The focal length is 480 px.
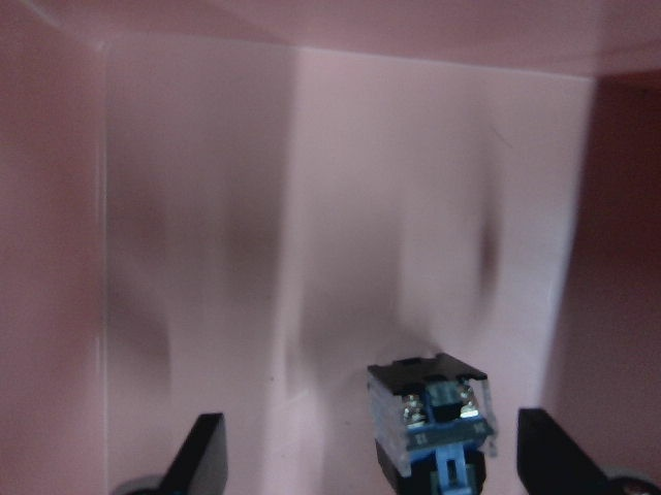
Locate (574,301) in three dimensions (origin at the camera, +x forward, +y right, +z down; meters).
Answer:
(0.172, 0.087, 0.019)

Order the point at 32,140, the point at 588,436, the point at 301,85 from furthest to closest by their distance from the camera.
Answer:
the point at 588,436
the point at 301,85
the point at 32,140

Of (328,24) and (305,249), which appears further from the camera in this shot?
(305,249)

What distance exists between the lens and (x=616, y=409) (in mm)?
181

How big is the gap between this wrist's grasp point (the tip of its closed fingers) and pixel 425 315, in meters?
0.041

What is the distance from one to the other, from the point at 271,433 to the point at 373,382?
0.045 meters

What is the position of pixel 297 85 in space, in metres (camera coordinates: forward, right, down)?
(0.153, -0.011, -0.052)

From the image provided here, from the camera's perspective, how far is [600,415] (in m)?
0.181

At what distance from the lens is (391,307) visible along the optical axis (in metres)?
0.169

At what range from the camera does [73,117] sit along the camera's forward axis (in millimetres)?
141

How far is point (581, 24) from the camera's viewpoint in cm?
11.8

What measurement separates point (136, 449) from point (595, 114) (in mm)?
198

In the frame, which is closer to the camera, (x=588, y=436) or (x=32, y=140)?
(x=32, y=140)

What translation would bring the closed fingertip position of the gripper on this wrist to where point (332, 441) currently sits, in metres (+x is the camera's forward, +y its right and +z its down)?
(0.017, -0.012, 0.014)

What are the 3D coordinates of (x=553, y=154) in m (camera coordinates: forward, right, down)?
(0.161, 0.074, -0.032)

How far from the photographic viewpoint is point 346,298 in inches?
6.61

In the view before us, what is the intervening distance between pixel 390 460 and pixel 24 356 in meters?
0.111

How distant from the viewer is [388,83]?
0.155 metres

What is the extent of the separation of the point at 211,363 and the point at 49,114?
0.093m

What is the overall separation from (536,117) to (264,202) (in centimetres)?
9.4

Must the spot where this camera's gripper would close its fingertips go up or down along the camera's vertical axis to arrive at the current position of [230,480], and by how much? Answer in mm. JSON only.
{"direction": "down", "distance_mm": 28}

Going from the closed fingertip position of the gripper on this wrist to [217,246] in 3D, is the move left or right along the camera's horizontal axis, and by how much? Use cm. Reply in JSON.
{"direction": "left", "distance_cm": 5.1}

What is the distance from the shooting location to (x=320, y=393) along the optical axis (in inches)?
6.82

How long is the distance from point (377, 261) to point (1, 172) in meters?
0.111

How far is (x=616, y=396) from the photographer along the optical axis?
180 millimetres

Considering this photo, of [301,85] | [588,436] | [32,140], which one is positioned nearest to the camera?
[32,140]
